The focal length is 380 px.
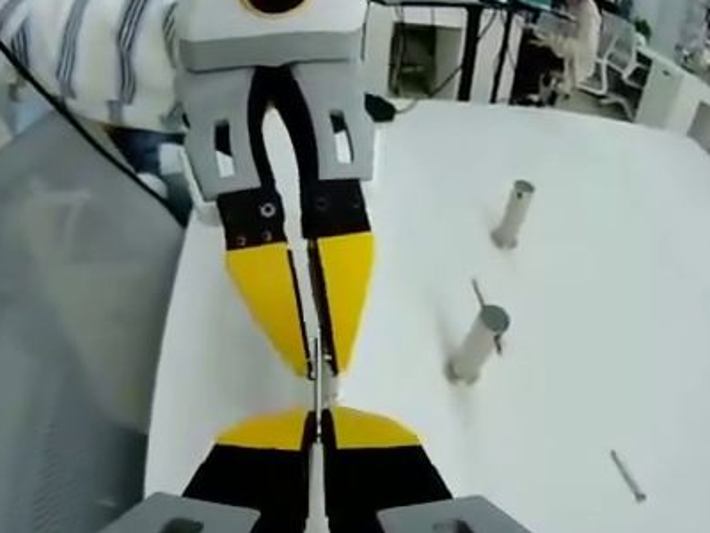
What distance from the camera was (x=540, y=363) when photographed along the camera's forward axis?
25.2cm

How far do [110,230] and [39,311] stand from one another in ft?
0.307

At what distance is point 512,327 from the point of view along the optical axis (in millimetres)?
273

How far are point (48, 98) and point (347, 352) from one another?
0.906 feet

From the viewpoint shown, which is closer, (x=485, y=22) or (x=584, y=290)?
(x=584, y=290)

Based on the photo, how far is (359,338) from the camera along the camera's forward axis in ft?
0.855

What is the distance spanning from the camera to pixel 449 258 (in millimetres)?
319

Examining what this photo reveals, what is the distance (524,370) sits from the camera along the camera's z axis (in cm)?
24.7

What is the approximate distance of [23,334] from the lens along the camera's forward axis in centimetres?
15.6

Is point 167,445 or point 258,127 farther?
point 167,445

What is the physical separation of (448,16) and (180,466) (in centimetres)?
211.8

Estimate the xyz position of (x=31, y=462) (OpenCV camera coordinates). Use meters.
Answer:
(-0.175, 0.117, 0.130)

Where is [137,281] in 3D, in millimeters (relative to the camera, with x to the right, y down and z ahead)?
(-170, 14, 261)

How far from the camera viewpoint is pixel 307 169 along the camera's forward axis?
0.468 feet

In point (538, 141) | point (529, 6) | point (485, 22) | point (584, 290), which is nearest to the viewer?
point (584, 290)

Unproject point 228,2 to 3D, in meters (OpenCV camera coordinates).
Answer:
(-0.042, -0.092, 0.102)

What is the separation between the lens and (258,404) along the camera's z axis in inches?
8.68

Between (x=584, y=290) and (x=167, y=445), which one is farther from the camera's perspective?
(x=584, y=290)

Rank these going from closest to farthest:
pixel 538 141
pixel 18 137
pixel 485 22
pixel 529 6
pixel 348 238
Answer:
pixel 348 238 → pixel 18 137 → pixel 538 141 → pixel 529 6 → pixel 485 22

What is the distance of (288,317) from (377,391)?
13.6 centimetres

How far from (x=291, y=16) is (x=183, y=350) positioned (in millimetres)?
221

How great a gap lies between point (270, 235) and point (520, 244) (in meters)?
0.287

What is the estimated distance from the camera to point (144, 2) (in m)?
0.166
